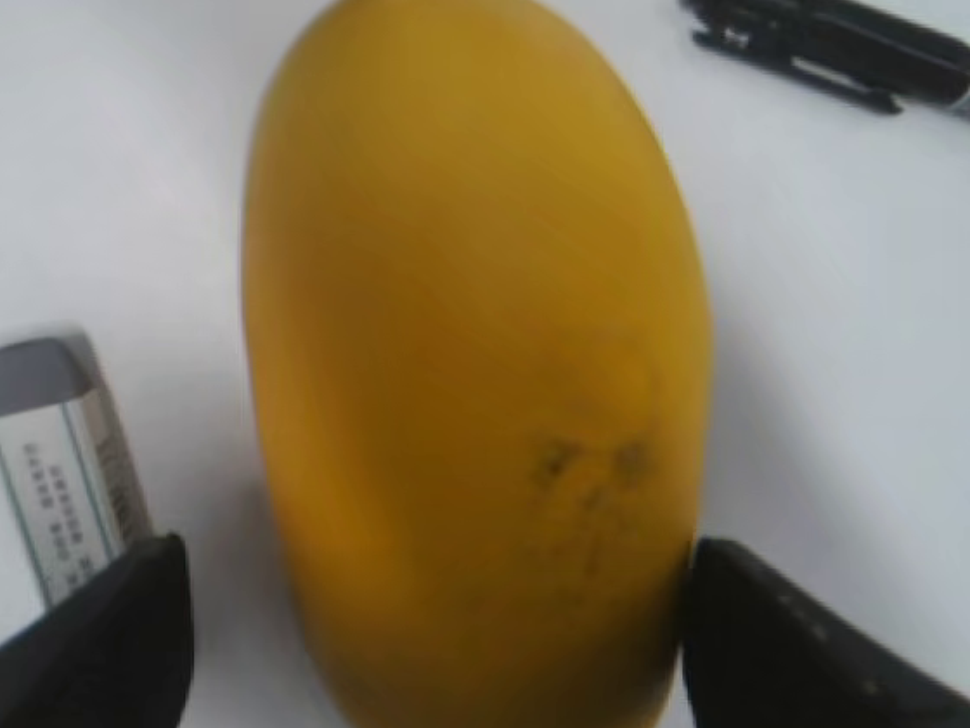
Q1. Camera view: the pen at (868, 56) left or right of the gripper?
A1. Right for the pen at (868, 56).

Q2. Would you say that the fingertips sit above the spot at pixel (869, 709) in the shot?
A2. Yes.

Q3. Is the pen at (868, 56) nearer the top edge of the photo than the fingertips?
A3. Yes.

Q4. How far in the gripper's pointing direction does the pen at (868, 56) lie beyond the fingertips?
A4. That'd be 4.9cm.

